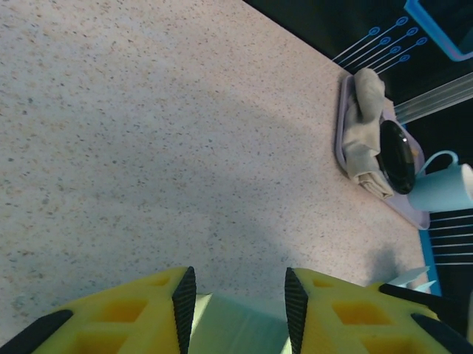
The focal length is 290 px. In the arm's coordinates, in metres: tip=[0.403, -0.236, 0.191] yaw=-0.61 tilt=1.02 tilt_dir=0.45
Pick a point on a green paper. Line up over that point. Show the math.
Green paper: pixel (236, 324)
Going straight down, the gripper lands at: (101, 283)
Error right in the image ≈ 0.008 m
Error up in the image ≈ -0.014 m
Image right, in the arm's axes = (cos(yaw), sin(yaw)) = (cos(-0.61), sin(-0.61)) = (0.820, -0.573)
Image up, in the arm's axes = (-sin(yaw), cos(yaw)) = (0.573, 0.820)
Move = error right × image right + error up × image up = 0.008 × (0.820, -0.573) + (-0.014) × (0.573, 0.820) = (-0.001, -0.016) m
Goal = tip + move = (0.403, -0.236) + (-0.001, -0.016) = (0.402, -0.252) m
Distance to move = √((-0.001)² + (-0.016)²) = 0.016 m
Lined up before the move (within 0.02 m)? 0.016 < 0.02, so yes
